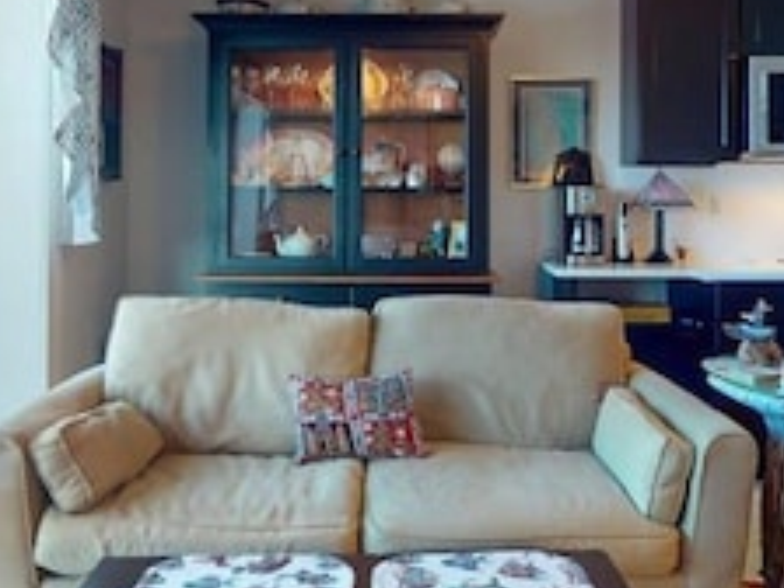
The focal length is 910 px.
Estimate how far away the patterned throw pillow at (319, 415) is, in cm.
261.1
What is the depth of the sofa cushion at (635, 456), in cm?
225.4
